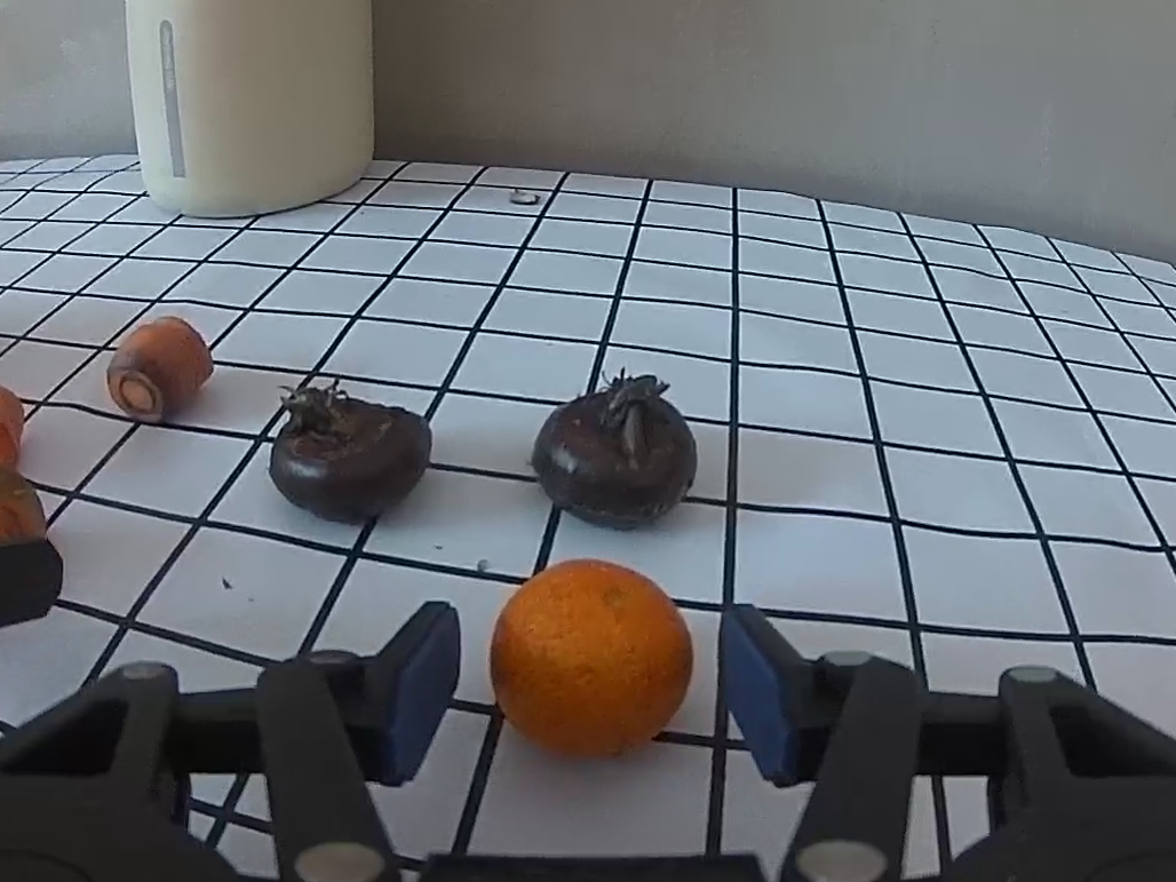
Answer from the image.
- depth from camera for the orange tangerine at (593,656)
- 15 cm.
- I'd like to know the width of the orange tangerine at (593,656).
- 4 cm.
